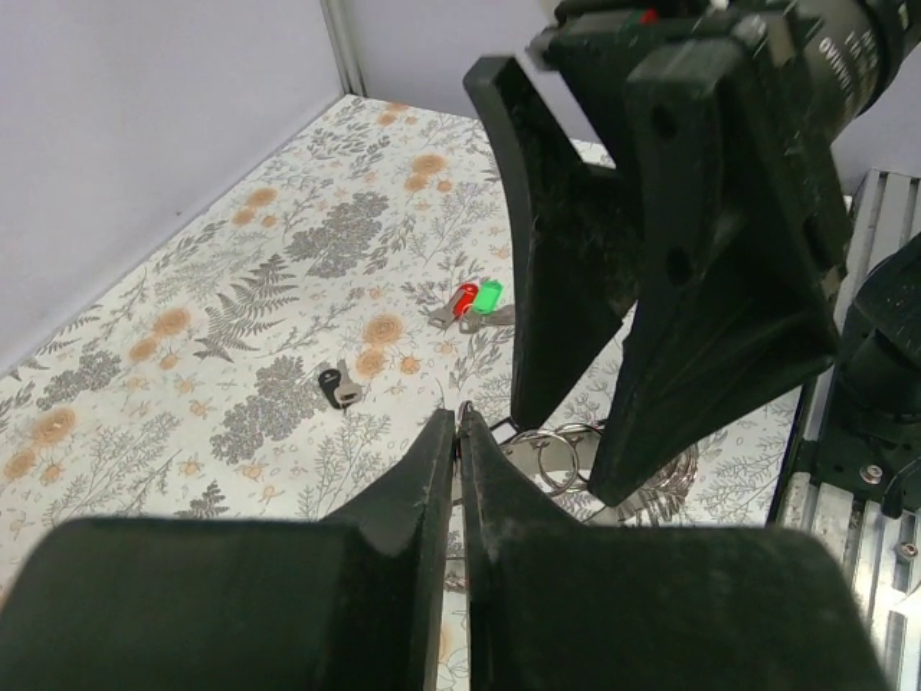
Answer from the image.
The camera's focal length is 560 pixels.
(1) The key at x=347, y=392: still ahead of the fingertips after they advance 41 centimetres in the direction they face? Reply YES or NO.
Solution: NO
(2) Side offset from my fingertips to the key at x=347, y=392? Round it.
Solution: left: 10 centimetres
